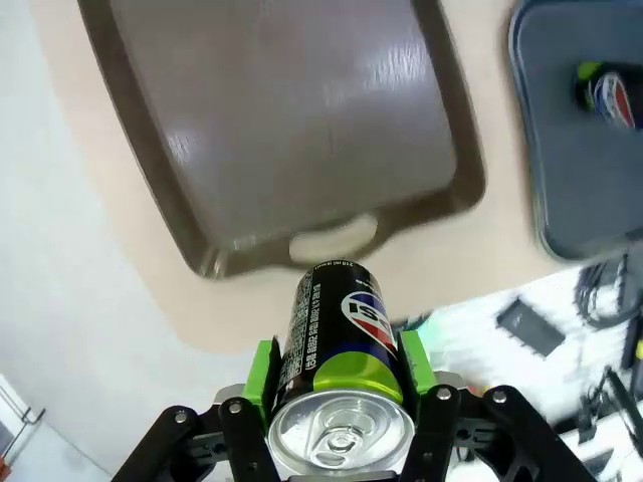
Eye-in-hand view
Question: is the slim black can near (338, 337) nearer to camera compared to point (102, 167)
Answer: yes

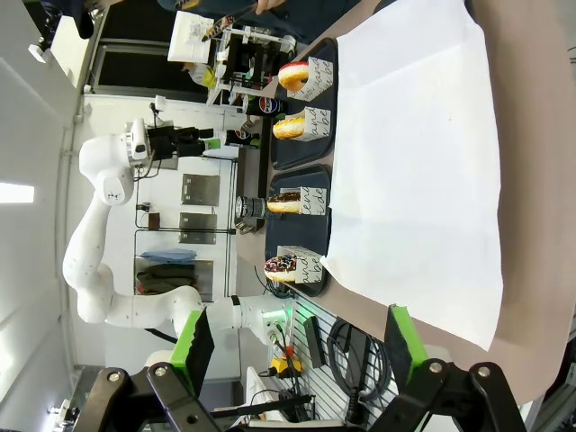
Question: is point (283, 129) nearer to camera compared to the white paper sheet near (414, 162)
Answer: no

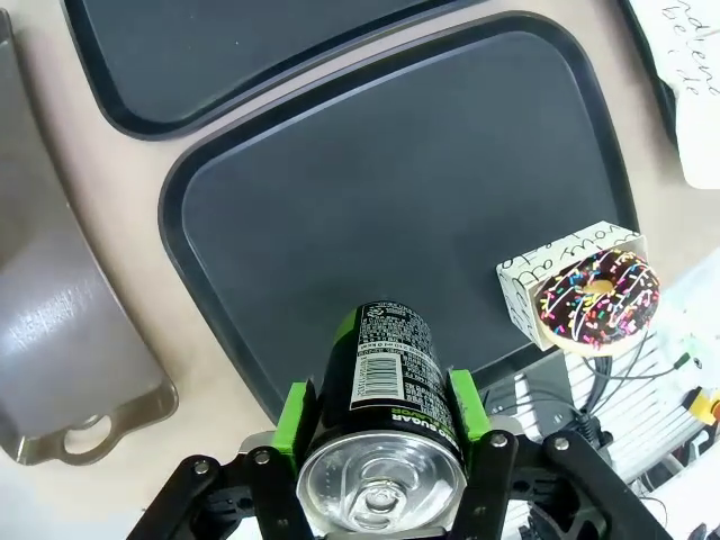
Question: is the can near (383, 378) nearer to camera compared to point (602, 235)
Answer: yes

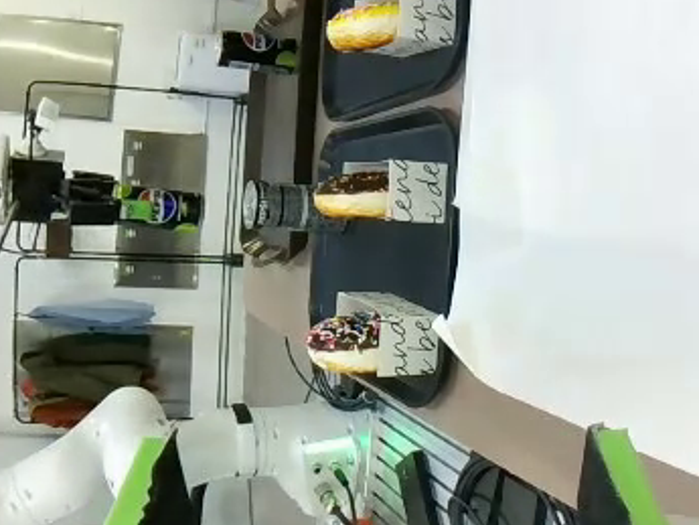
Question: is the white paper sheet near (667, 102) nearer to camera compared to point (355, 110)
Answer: yes

